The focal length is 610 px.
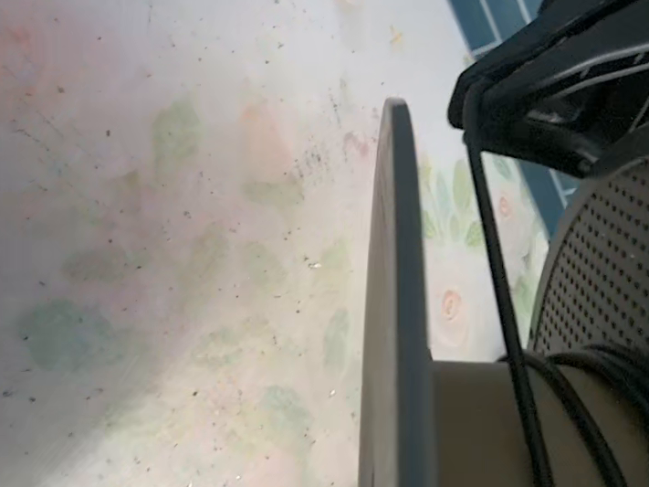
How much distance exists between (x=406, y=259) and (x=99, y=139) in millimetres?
279

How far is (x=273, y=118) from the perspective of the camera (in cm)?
41.4

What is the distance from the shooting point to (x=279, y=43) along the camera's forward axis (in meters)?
0.431

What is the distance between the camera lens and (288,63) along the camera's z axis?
43.3cm

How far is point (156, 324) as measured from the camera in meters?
0.337

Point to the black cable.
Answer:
(495, 250)

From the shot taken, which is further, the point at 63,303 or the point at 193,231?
the point at 193,231

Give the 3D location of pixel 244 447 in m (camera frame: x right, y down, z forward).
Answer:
(-0.043, 0.106, 0.363)

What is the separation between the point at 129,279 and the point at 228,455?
10.6cm

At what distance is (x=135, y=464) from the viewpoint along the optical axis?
1.046ft

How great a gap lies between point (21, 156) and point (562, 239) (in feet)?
0.814

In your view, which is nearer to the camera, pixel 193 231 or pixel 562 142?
pixel 562 142

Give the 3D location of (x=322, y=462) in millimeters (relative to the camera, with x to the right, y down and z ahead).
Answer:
(2, 128, 401)

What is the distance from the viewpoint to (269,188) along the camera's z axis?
1.324 feet

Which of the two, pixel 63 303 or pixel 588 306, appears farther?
pixel 63 303

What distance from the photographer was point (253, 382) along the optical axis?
1.225ft

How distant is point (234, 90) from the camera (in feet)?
1.295

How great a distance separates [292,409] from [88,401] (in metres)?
0.126
